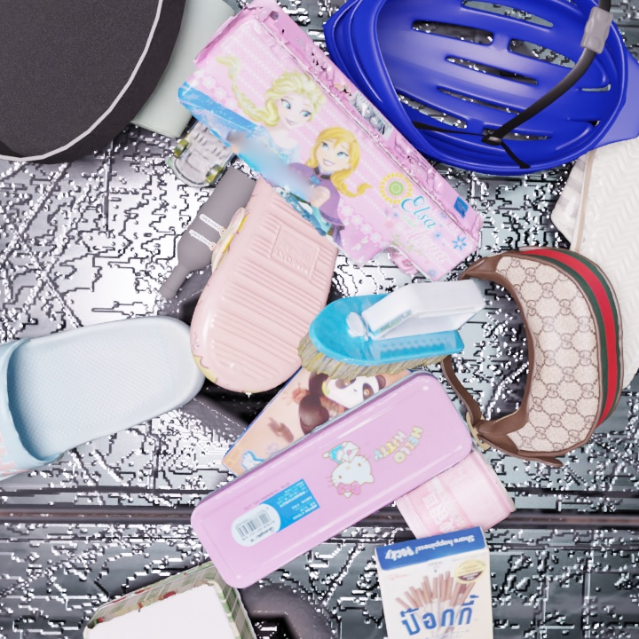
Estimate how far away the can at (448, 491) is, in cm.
63.8
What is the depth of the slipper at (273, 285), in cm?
61.8
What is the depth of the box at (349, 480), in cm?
61.1
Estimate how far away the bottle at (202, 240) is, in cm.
63.3
